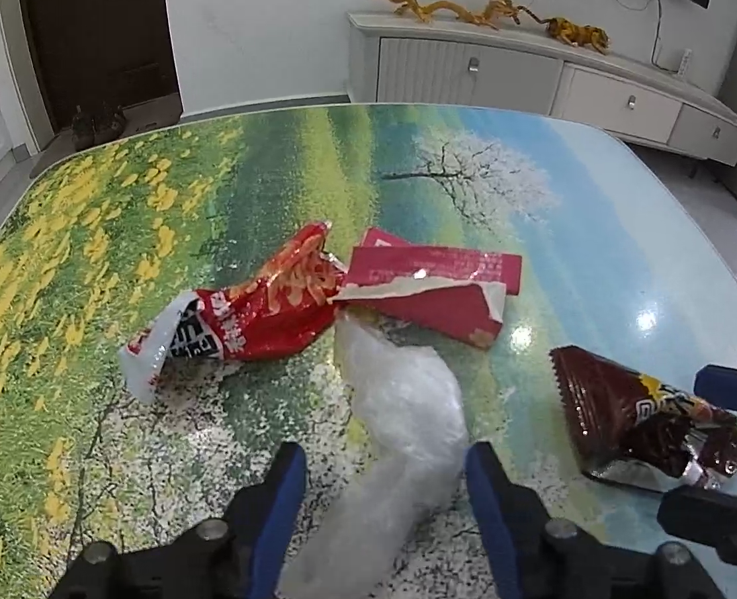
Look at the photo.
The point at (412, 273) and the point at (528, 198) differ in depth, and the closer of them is the point at (412, 273).
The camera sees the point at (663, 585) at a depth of 5 cm.
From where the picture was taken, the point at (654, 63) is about 123 cm away.
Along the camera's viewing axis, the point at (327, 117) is 31 cm out.
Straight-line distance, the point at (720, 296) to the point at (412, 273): 22 cm.
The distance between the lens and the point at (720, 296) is 20 cm.
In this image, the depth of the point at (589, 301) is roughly 19 cm.
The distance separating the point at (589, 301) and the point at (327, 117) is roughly 25 cm.
